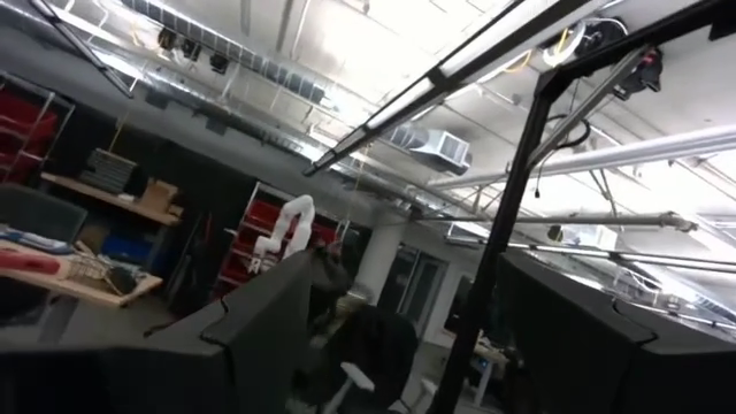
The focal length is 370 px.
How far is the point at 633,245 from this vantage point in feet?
14.944

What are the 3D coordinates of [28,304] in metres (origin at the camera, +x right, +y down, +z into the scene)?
(-1.875, 0.515, 2.019)

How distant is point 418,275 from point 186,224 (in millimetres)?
3408

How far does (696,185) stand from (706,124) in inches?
34.57

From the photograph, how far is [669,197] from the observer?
11.500ft

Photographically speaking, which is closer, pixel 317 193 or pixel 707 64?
pixel 707 64

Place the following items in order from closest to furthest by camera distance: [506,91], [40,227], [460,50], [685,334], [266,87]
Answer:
[685,334] → [460,50] → [40,227] → [506,91] → [266,87]

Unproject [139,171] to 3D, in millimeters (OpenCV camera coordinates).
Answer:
(-3085, -513, 4945)

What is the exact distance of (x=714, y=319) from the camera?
165.54 inches

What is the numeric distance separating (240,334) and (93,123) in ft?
19.632

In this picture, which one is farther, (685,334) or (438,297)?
(438,297)

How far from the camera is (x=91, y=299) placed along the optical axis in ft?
5.860

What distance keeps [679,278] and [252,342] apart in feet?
18.174

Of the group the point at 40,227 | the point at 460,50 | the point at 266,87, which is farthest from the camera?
the point at 266,87

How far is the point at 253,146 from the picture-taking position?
5.548m

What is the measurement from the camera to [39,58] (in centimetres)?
452.4

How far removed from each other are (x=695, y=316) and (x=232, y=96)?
6331 millimetres

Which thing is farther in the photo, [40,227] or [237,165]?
[237,165]

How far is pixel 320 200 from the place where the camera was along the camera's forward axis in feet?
18.930

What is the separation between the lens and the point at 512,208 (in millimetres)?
832

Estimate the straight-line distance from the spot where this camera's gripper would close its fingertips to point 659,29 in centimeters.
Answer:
79.0

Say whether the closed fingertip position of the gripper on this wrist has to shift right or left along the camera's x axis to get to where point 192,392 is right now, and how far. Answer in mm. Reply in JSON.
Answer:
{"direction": "left", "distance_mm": 34}

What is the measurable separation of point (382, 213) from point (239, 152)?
238.0 centimetres

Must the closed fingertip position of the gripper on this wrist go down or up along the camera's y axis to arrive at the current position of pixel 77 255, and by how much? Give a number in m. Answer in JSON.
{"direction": "down", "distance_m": 0.258}

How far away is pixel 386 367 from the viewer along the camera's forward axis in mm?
2513

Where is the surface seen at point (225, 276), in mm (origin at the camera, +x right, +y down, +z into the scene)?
(-1962, 903, 5052)

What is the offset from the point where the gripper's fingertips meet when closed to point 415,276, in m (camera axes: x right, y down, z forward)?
(0.689, 0.999, 5.612)
